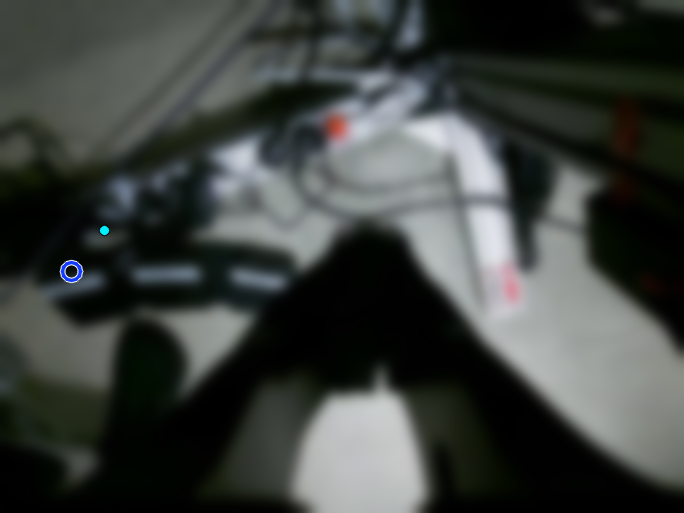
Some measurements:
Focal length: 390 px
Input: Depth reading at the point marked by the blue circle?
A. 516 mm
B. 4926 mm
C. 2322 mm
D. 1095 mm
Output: A.
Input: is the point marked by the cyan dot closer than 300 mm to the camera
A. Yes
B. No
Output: B.
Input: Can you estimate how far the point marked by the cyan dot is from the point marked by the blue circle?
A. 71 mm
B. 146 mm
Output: A.
